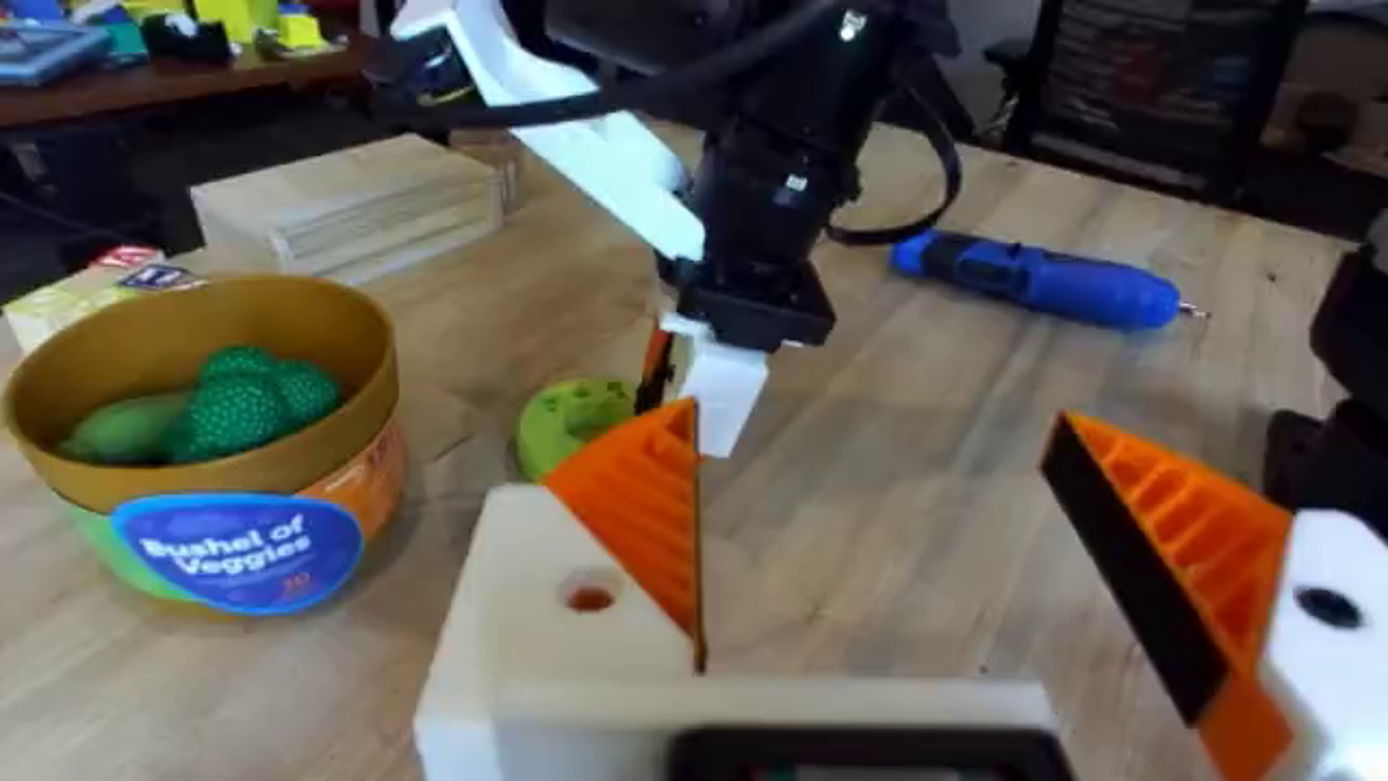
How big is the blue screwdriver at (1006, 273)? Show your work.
Real span ~ 25.4 cm
Endpoints: (894, 249), (1208, 316)
Span in the image = sqrt((1208 - 894)**2 + (316 - 249)**2) = 321 px
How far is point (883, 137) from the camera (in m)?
0.932
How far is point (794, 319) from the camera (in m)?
0.312
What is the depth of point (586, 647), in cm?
10.3
